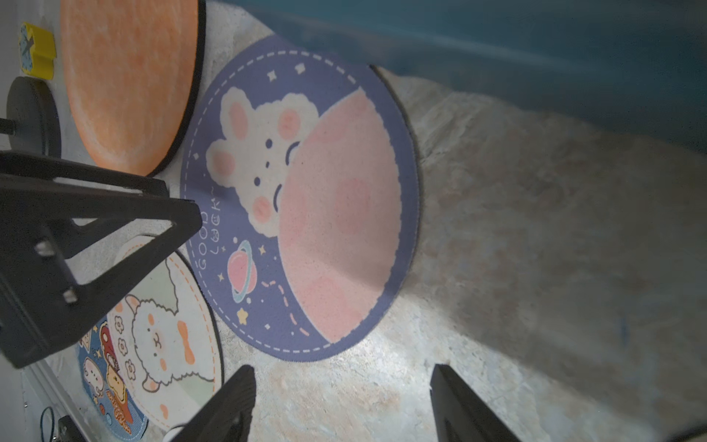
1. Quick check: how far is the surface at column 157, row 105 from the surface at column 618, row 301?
It comes to 291mm.
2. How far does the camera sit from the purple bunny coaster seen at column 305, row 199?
That's 146mm.
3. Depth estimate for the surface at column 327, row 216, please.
Looks like 140mm.
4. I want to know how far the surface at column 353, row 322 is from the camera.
Estimated at 139mm.
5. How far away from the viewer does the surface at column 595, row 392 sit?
I'd estimate 94mm.
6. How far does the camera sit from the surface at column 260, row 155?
That's 158mm.
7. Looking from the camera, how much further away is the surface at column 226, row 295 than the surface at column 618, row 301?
It's 99mm deeper.
